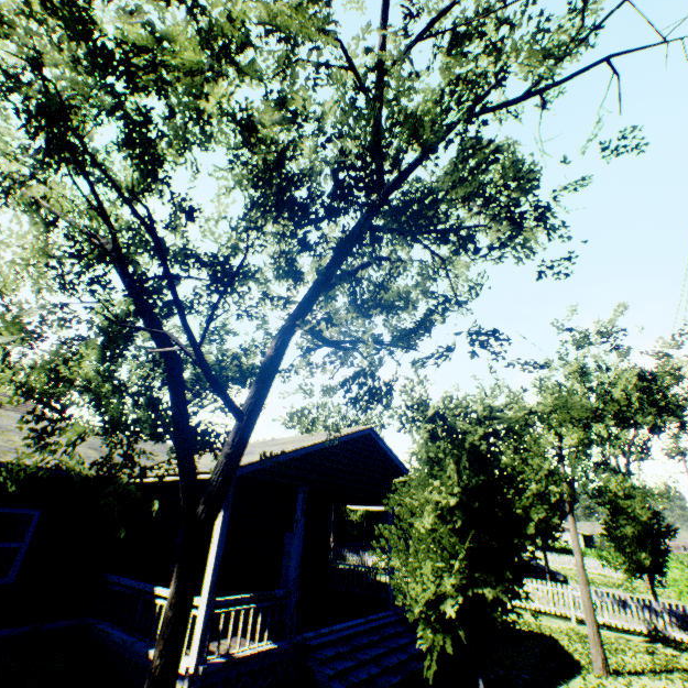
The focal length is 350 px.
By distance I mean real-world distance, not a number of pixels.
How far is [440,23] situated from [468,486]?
6795mm

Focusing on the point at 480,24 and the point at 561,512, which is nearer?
the point at 480,24

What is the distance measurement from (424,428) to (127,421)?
613 cm

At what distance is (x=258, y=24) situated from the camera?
8.30 feet

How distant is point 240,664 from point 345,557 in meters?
17.8

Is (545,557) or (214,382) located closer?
(214,382)

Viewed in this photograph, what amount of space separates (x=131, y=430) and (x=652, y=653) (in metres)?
18.8

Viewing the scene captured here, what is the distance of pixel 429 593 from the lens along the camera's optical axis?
20.1 feet

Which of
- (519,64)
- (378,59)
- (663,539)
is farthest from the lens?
(663,539)

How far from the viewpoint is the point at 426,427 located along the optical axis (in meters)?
8.21

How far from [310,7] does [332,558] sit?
27344mm

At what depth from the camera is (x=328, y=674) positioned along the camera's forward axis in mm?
7944

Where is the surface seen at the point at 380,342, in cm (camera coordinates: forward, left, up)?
(445, -46, 1)

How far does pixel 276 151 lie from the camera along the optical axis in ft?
11.3

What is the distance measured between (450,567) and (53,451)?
6127 millimetres

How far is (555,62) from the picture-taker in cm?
294

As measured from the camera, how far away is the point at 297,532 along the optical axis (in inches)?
371

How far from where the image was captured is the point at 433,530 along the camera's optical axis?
21.8ft

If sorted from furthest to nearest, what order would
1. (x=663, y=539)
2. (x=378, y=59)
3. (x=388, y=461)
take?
(x=663, y=539) > (x=388, y=461) > (x=378, y=59)

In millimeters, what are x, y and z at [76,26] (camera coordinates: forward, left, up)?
(1897, 1433, 1699)

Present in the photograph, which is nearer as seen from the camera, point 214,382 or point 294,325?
point 214,382

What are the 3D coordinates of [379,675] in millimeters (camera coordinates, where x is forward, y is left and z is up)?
(9084, -912, -8561)

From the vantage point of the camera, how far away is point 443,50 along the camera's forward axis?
284cm
